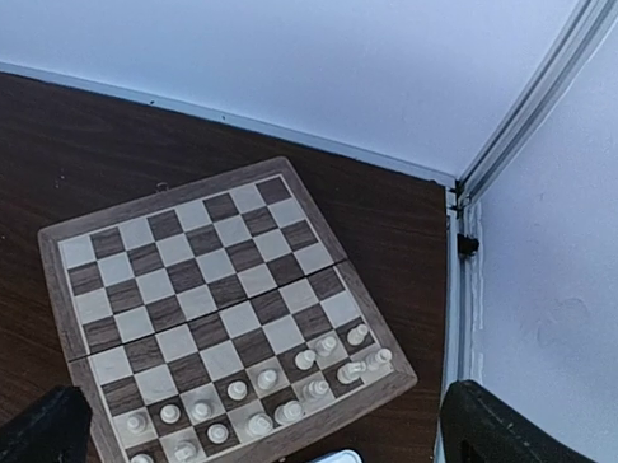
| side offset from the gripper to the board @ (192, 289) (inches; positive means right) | -2.5 |
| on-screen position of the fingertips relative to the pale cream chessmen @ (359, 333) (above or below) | below |
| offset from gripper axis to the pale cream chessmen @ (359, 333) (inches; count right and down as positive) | [3.6, 7.5] |
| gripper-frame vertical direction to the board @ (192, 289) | down |
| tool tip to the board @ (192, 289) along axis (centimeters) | 25.6 |
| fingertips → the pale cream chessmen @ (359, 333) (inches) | 12.3 |
